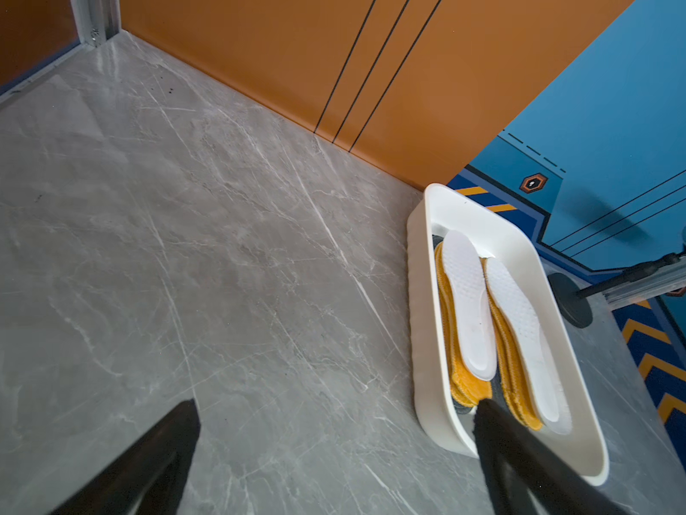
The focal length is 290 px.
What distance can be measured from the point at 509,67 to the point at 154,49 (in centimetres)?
51.3

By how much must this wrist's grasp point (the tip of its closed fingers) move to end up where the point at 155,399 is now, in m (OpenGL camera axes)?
(-0.150, -0.058, -0.135)

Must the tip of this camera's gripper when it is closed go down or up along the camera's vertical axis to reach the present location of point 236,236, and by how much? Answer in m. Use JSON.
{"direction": "up", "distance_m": 0.072}

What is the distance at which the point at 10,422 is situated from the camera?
0.625 ft

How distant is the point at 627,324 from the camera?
72.3 cm

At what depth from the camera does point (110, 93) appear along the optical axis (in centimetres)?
34.4

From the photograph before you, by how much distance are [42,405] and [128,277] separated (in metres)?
0.10

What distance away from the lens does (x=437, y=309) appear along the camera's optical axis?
323 mm

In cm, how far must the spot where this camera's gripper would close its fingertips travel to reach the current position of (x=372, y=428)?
23.9

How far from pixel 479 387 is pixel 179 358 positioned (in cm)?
31.9

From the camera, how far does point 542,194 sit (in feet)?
1.89

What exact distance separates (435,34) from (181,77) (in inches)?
14.32

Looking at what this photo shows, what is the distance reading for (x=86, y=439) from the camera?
8.00 inches

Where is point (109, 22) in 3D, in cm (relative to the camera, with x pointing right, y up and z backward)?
(-33.7, 31.8, -40.6)

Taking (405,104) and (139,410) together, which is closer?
(139,410)

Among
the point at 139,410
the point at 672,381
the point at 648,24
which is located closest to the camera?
the point at 139,410

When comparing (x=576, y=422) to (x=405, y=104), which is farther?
(x=405, y=104)

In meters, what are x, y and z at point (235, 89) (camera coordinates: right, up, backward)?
(-0.181, 0.265, -0.478)

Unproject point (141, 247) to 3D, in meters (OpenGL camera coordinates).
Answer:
(-0.198, 0.009, -0.280)

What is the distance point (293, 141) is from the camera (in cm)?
45.9

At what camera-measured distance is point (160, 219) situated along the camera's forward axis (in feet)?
0.99

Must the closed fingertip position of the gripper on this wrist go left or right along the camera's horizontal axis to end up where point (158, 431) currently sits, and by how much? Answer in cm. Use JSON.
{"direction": "left", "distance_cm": 4.8}

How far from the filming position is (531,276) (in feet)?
1.61

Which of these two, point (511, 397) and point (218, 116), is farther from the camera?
point (218, 116)

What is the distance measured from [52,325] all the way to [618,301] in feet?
3.53

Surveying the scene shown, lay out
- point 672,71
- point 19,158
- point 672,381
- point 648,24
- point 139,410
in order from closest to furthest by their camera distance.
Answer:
point 139,410
point 19,158
point 648,24
point 672,71
point 672,381

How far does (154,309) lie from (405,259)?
33.1 cm
